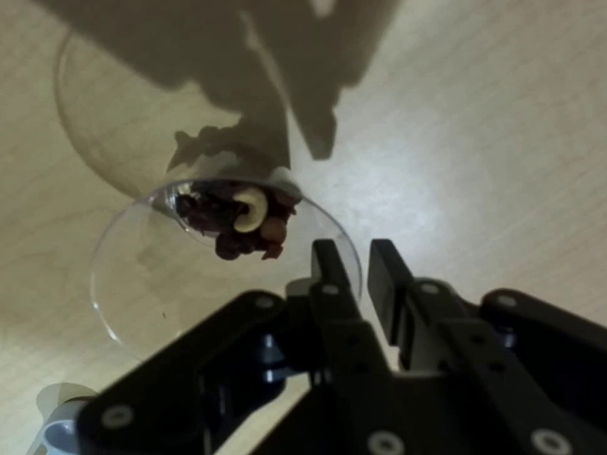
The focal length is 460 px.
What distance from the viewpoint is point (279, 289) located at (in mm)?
242

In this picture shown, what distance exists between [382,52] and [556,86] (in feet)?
0.24

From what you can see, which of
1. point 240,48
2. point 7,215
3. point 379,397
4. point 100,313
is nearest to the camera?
point 379,397

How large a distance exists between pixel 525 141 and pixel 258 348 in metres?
0.16

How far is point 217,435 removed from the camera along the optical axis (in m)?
0.10

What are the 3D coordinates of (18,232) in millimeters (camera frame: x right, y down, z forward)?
(-134, 3, 210)

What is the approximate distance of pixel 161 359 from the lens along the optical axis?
0.315ft

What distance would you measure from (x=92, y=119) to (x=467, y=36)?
6.00 inches

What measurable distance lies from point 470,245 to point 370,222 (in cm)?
5.4

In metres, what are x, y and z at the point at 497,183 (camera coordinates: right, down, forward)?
(0.089, -0.020, 0.220)

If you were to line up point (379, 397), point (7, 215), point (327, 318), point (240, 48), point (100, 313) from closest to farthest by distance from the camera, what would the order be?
point (379, 397)
point (327, 318)
point (240, 48)
point (7, 215)
point (100, 313)

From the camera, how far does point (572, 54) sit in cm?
19.1

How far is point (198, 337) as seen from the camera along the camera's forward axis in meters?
0.10

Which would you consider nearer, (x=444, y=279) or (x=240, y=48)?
(x=240, y=48)

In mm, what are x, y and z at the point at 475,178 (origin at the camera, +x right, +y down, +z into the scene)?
(78, -22, 218)

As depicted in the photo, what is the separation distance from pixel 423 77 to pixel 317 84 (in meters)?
0.04

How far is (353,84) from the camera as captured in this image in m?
0.19

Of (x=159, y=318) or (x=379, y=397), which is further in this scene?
(x=159, y=318)

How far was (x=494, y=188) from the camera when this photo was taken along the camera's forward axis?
22.1 cm

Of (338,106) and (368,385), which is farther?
(338,106)

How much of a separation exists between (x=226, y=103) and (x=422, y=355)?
122 millimetres

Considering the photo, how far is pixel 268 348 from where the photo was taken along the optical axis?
117 millimetres

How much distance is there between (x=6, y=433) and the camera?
0.940ft
